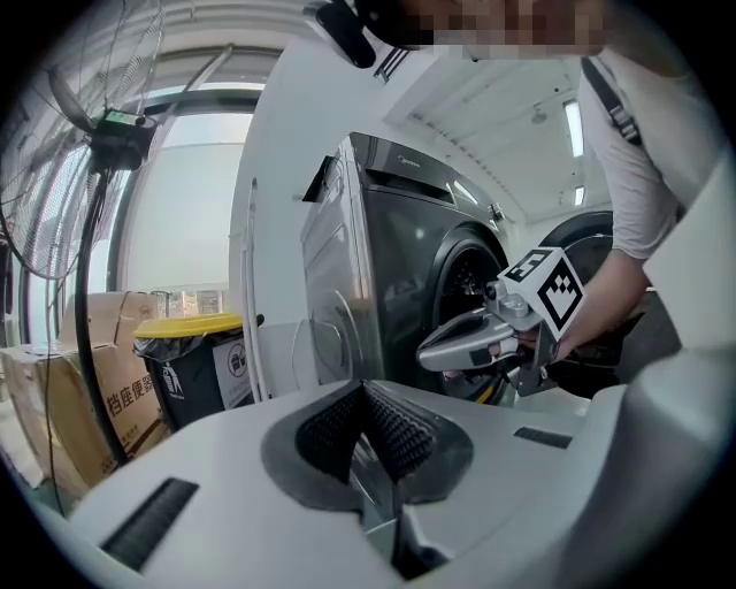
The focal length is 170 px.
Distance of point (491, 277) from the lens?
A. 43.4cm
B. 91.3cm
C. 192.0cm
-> A
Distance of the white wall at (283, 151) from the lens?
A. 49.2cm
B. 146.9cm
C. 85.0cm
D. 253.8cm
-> C
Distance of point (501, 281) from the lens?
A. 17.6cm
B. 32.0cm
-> A
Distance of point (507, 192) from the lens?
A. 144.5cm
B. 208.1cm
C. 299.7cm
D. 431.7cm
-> C
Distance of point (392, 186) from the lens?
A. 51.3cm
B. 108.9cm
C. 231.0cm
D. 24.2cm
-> D
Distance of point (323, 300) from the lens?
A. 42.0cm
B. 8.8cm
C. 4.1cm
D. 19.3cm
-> A
